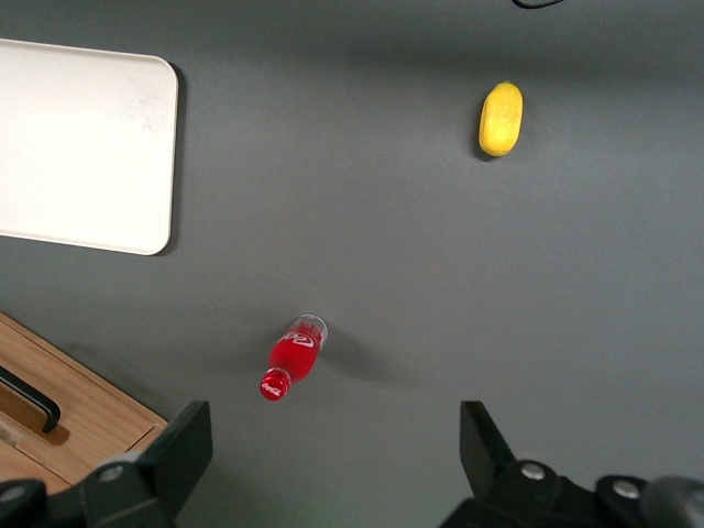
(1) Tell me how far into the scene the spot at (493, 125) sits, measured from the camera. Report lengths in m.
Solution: 0.512m
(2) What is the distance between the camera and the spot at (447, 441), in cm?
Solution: 63.0cm
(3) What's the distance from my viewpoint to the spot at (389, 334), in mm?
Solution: 610mm
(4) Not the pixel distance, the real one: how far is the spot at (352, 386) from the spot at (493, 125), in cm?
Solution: 40.5cm
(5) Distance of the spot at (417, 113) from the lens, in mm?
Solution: 561mm
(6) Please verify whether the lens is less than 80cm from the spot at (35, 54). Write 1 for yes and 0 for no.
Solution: 1
